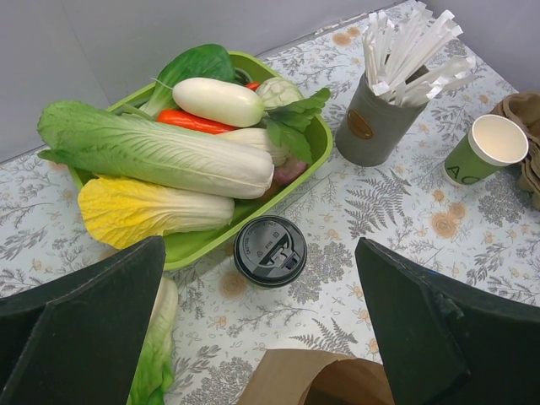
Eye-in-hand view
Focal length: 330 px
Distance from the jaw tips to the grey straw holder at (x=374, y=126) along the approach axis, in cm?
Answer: 33.0 centimetres.
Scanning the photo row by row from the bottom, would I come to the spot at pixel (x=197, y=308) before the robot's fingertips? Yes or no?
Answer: Yes.
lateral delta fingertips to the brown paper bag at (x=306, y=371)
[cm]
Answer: Right: 2.7 centimetres.
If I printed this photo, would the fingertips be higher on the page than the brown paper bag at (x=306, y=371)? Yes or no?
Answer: Yes.
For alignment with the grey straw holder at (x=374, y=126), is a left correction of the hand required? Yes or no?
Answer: No.
